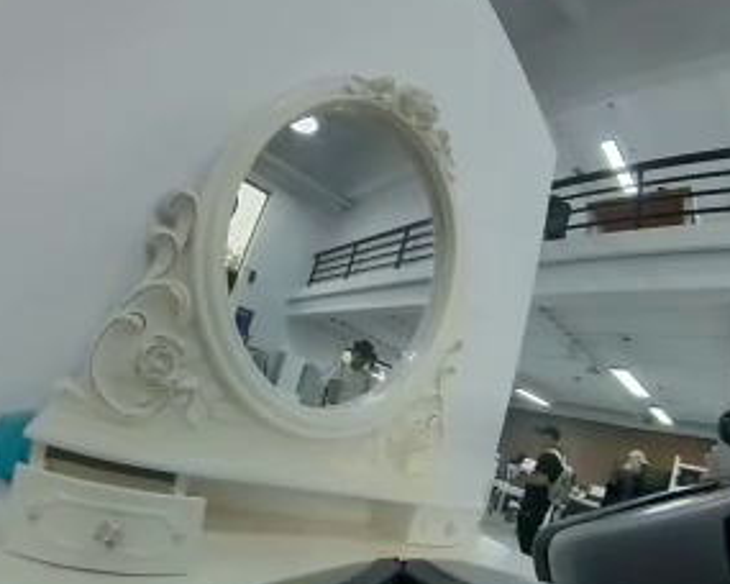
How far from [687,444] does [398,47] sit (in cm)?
565.3

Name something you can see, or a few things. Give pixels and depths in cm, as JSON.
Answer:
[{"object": "drawer", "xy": [103, 526], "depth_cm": 25.3}]

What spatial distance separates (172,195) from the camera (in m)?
0.514

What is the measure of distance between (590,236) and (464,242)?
2.786 m

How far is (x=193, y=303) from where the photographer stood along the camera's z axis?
0.519 m

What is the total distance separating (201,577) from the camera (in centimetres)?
29.4

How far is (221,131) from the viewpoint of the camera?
0.598m

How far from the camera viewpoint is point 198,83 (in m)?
0.577

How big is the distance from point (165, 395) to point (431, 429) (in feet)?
1.693

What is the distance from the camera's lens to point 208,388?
526 millimetres

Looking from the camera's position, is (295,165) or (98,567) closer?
(98,567)

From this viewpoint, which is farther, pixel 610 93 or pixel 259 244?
pixel 610 93

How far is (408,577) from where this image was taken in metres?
0.086

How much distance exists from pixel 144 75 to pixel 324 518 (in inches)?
30.54

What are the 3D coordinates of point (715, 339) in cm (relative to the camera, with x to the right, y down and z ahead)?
(337.7, 30.6, 290.2)

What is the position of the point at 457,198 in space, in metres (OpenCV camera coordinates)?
(0.200, -0.210, 0.849)

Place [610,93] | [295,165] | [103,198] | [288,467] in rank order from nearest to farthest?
1. [103,198]
2. [288,467]
3. [295,165]
4. [610,93]

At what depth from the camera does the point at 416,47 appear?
85.7 cm
